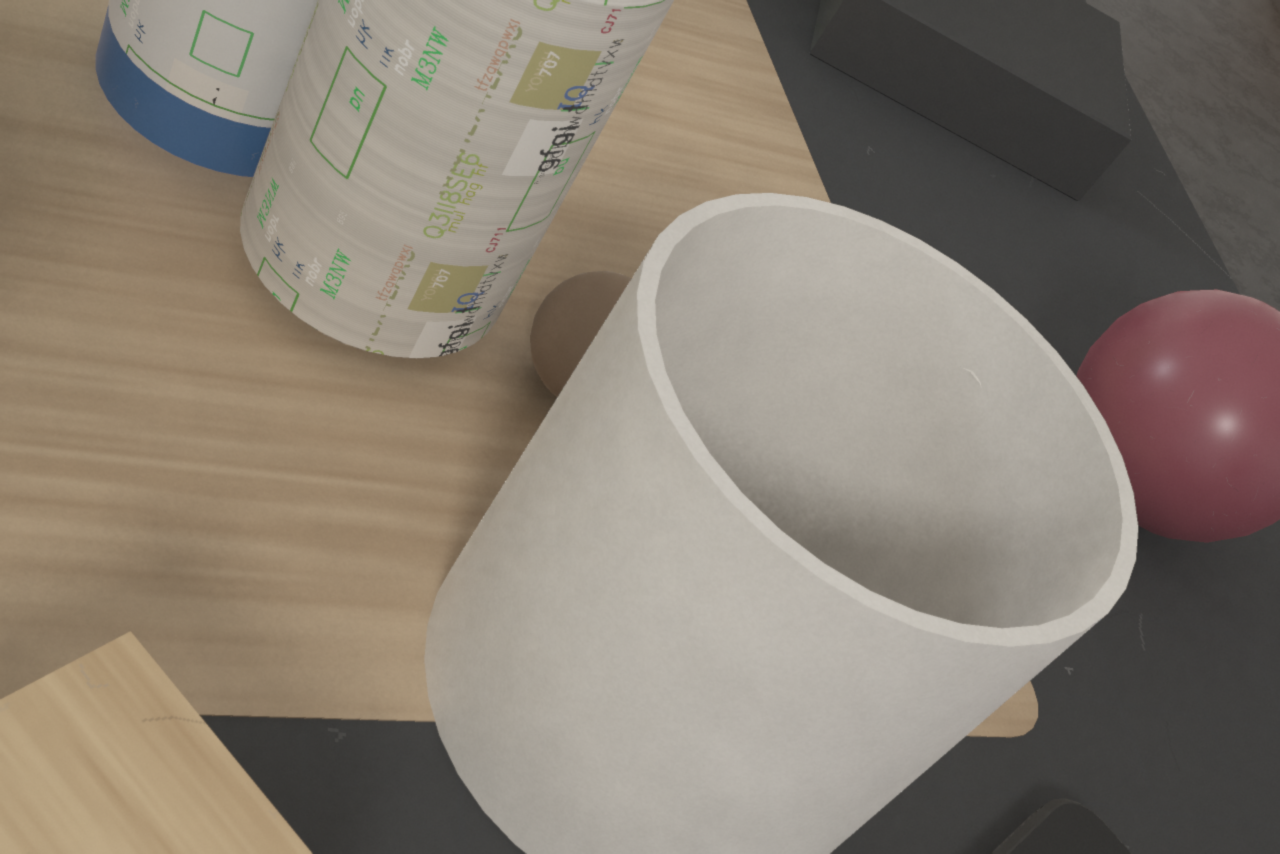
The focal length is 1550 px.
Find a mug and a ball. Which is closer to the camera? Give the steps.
Mug: at (712, 626), depth: about 22.3 cm
Ball: at (1194, 411), depth: about 37.2 cm
Comparison: 22.3 < 37.2
Closer: mug
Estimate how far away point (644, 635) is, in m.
0.231
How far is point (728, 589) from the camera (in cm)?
21.8
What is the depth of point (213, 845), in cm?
18.7
